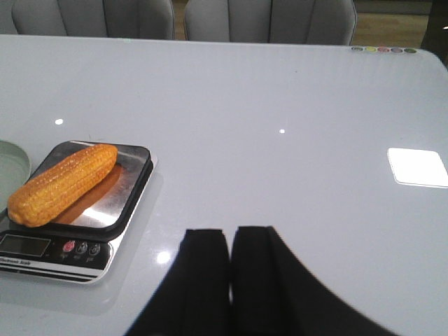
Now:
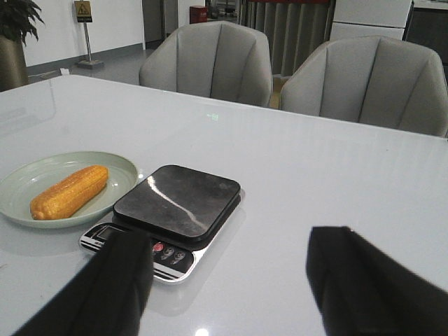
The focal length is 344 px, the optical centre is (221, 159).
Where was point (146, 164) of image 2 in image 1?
[41, 140]
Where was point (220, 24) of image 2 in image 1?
out of view
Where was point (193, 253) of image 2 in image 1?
[109, 243]
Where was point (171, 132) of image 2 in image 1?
[64, 91]
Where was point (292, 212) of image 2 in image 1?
[209, 165]
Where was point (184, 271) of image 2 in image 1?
[102, 268]
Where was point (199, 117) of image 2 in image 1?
[94, 65]
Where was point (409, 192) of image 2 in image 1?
[317, 116]
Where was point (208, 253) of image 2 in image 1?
[128, 234]
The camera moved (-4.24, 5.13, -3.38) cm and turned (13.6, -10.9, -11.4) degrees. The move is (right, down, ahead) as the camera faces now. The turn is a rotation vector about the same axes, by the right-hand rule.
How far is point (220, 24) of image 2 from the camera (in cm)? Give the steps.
Same point in image 1: out of view, so can't triangulate
Depth by eye ≈ 128.1 cm
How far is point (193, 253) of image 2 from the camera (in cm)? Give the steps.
Same point in image 1: (109, 243)
Lens distortion: small
Without the rotation = (109, 243) rotated by (-13.6, 10.9, 11.4) degrees = (149, 311)
Shift in y = 311 - 253 = 58 px
Pixels from centre = 311 - 159 = 152 px
Depth = (focal length * move down - pixels from centre * move ahead) / shift = (344 * 5.13 - 152 * (-3.38)) / 58 = (1764.72 - (-513.76)) / 58 = 2278.48 / 58 = 39.3 cm
